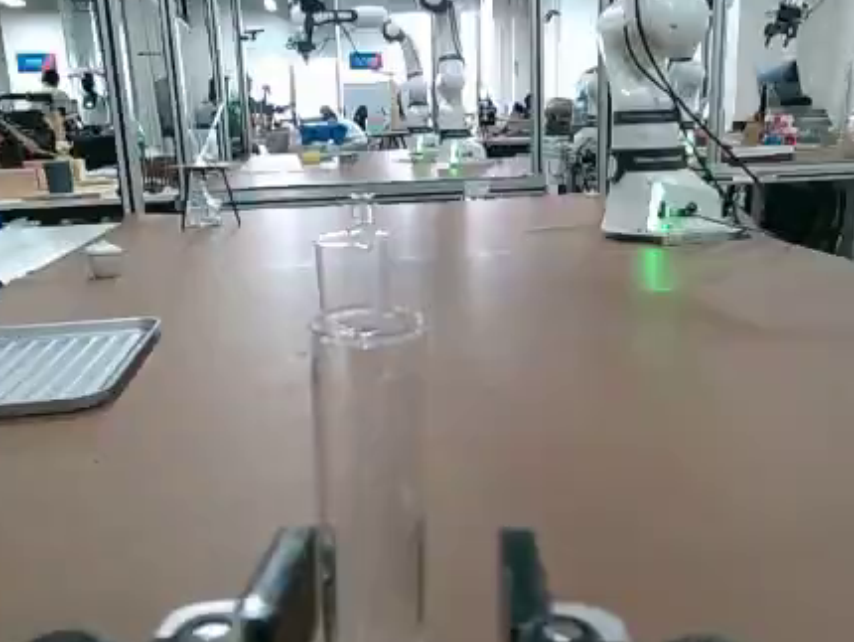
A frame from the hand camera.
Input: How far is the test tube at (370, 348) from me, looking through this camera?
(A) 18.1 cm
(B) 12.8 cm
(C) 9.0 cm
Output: (B) 12.8 cm
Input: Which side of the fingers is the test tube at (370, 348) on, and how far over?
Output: 0.5 cm left
